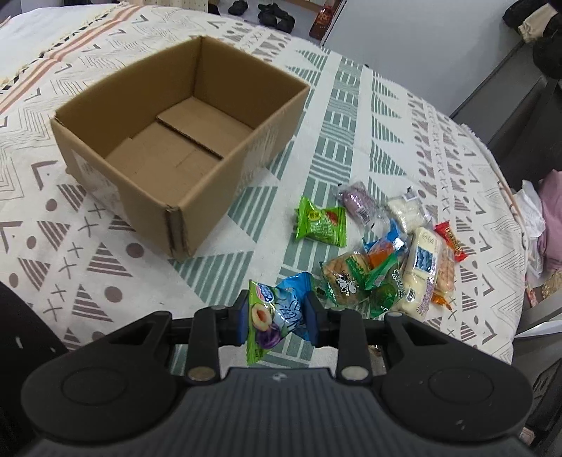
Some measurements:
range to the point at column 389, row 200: 12.1 in
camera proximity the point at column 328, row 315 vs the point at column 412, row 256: the point at column 328, row 315
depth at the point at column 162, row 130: 10.2 in
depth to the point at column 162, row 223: 5.7 in
